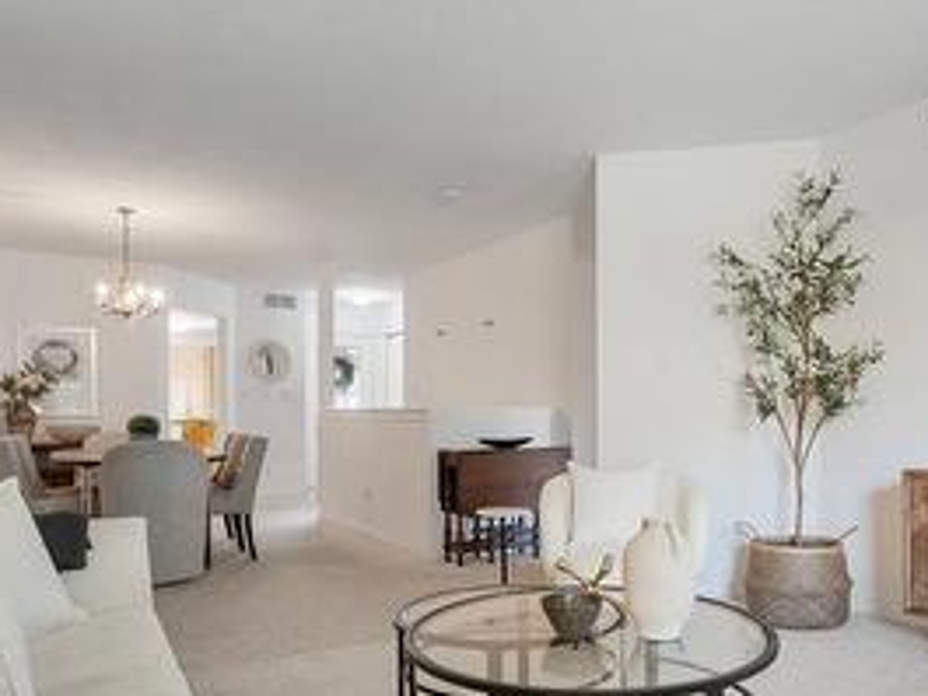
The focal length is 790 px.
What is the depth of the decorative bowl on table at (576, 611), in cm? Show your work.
Edges: (539, 603), (604, 603)
Physical size: about 17.4 cm
Apparent size = 604 - 539 = 65 px
Distance from the camera = focal length * physical size / apparent size = 790 * 17.4 / 65 = 211.5 cm
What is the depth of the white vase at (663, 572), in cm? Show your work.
Edges: (657, 518), (661, 643)
Physical size: about 32.6 cm
Apparent size = sqrt((661 - 657)^2 + (643 - 518)^2) = 125 px
Distance from the camera = focal length * physical size / apparent size = 790 * 32.6 / 125 = 206.0 cm
